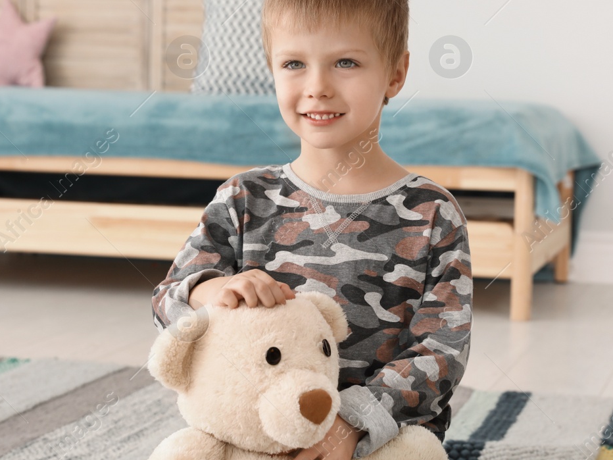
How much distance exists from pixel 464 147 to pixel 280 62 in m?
1.18

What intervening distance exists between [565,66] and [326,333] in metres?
1.98

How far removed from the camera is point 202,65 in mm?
2695

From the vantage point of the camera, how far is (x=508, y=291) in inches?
91.4

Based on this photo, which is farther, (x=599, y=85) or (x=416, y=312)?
(x=599, y=85)

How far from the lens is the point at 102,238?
83.0 inches

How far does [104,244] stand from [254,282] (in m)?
1.43

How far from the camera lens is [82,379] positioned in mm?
1506

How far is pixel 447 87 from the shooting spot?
2.64 metres

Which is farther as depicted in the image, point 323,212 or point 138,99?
point 138,99

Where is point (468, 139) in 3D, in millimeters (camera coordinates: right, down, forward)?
(322, -179, 1942)

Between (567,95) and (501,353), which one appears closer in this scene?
(501,353)

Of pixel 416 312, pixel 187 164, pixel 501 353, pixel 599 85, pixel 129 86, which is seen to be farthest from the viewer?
pixel 129 86

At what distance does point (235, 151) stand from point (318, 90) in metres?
1.25

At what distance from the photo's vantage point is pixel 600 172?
2.54 metres

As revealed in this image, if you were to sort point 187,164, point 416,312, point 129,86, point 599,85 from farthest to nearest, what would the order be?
point 129,86
point 599,85
point 187,164
point 416,312

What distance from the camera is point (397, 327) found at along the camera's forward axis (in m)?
0.82

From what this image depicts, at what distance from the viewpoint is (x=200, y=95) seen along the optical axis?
6.89 feet

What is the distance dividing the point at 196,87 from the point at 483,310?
3.41ft

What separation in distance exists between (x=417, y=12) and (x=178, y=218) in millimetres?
1002

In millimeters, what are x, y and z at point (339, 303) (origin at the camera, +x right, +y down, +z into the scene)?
(27, 60, 804)

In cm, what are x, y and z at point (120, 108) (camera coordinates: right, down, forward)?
(-39, -25, 205)

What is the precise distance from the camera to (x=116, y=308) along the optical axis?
6.86ft
